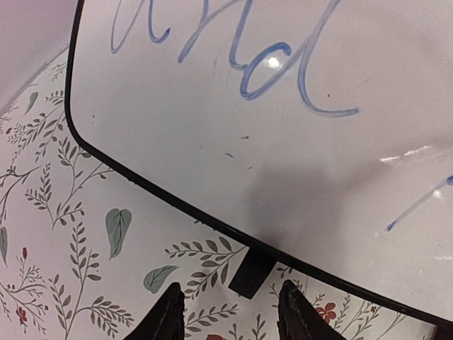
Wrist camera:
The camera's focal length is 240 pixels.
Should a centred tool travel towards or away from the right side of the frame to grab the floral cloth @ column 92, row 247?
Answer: away from
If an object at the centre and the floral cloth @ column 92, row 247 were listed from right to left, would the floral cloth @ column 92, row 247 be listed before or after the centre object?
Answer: after
